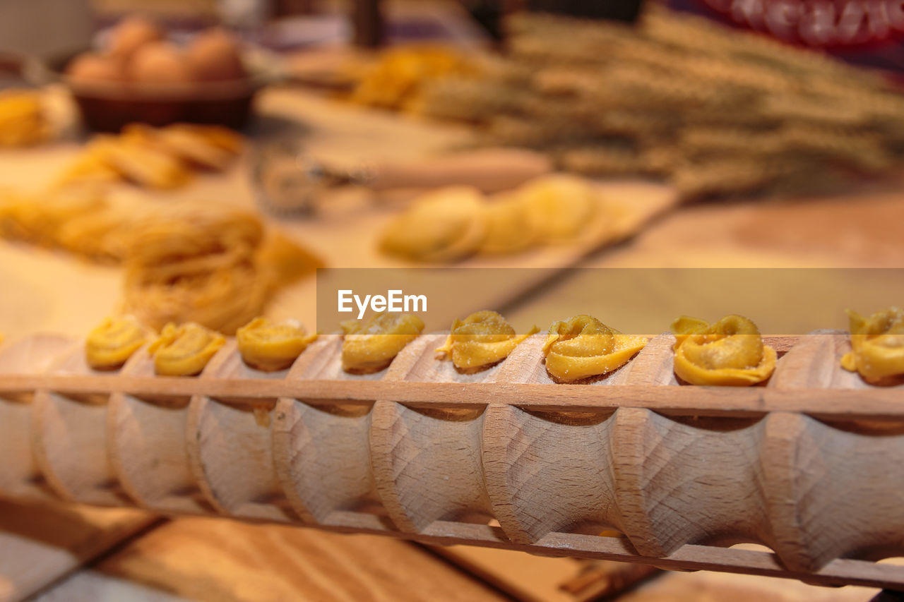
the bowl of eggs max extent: 6.9 in
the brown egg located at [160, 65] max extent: 1.9 in
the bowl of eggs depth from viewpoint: 37.8 in
